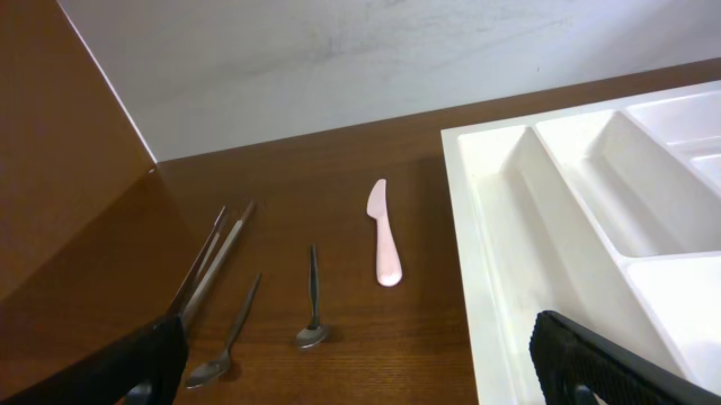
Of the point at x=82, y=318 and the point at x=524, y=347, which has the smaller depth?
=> the point at x=524, y=347
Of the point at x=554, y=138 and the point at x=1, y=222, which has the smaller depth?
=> the point at x=554, y=138
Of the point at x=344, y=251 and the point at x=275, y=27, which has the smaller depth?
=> the point at x=344, y=251
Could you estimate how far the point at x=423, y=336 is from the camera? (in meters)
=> ~0.264 m
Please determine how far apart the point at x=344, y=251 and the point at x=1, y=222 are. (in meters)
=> ~0.456 m
